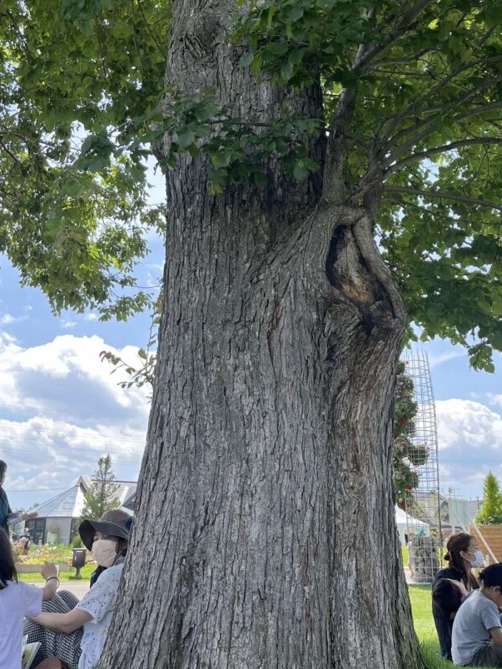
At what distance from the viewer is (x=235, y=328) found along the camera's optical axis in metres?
4.42

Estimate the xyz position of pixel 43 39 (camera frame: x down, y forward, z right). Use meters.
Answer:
(-3.45, 9.04, -2.42)

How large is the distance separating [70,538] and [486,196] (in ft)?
121

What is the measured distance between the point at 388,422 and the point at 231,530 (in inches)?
44.9

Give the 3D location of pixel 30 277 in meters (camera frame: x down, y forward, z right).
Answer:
(-0.96, 13.11, -3.67)

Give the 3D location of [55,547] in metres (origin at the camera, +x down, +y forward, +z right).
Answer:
(8.88, 33.65, -8.18)

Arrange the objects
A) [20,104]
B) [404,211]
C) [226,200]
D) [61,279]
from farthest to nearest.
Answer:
[61,279], [20,104], [404,211], [226,200]

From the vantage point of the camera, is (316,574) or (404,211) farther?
(404,211)

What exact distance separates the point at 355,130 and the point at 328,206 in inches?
76.2

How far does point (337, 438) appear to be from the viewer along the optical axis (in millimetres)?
4192

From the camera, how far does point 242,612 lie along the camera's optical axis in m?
3.89

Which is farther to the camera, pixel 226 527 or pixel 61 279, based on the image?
pixel 61 279

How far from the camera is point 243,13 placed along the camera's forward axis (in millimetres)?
4496

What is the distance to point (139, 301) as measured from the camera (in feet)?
45.2

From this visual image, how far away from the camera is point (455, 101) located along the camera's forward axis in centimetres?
474

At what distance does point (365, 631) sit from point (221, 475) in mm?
1063

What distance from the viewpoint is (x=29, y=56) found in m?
8.86

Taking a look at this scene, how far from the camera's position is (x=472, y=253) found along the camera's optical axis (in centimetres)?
710

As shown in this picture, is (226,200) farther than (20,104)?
No

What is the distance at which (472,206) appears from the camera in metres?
7.69

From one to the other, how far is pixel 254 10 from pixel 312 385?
2.08 meters

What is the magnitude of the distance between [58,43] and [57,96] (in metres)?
1.61

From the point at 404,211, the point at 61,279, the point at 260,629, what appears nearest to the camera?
the point at 260,629
